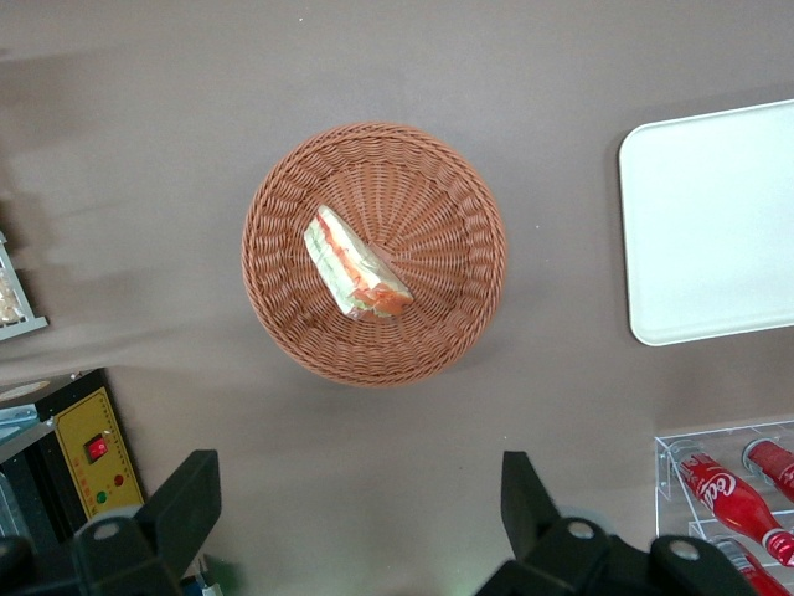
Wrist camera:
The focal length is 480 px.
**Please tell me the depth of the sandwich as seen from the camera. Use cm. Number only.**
48.3

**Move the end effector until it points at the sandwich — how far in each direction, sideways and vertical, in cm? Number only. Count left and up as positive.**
(+3.1, +3.9)

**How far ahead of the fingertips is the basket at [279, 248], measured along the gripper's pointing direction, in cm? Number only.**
41.4

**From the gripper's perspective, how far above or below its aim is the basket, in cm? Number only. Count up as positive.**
+5.0

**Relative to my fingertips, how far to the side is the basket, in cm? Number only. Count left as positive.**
+12.7

